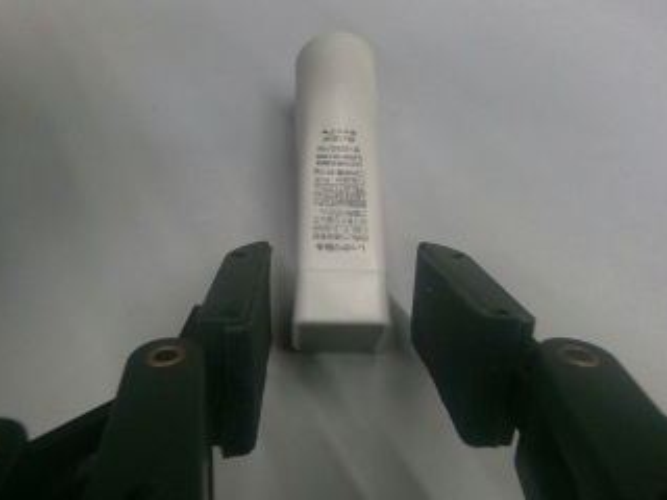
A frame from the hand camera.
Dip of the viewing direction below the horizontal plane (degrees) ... 58 degrees
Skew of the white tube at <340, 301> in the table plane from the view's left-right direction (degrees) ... 88 degrees
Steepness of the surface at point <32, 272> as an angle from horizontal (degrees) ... 0 degrees
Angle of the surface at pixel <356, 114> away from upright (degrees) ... 77 degrees
